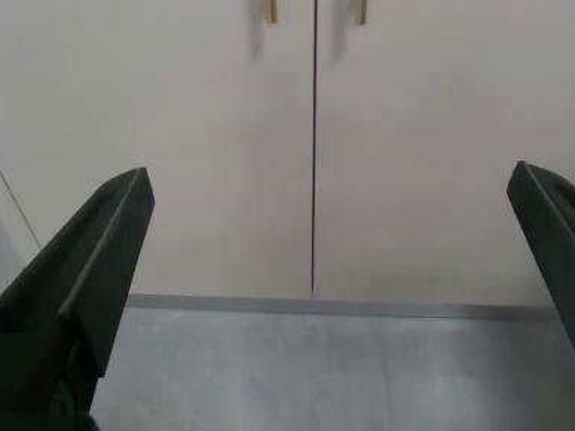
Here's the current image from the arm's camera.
Operator: Tell me which of point <452, 257> and point <392, 112> sits nearer to the lens.
Robot: point <392, 112>
Operator: Tell me which of point <349, 428> and point <86, 91> sits nearer to the lens.
Robot: point <86, 91>
Operator: Tell me which of point <373, 272> and point <407, 127> sits nearer to the lens.
Robot: point <407, 127>
Operator: quick q: point <369, 254> under 30 cm from the cam? Yes or no?
Robot: no
